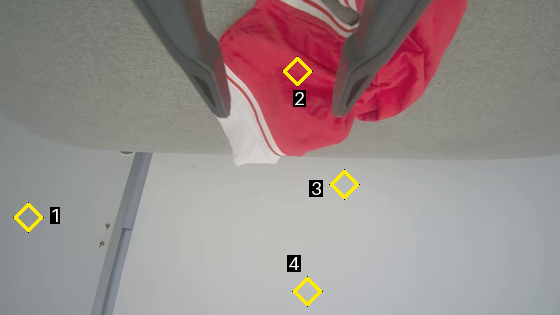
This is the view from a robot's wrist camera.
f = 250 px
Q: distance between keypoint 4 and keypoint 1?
23.9 inches
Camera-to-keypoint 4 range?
18.7 inches
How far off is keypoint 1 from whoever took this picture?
20.7 inches
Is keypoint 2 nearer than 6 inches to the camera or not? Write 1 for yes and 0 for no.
0
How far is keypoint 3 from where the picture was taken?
22.2 inches
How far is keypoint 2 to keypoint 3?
15.6 inches
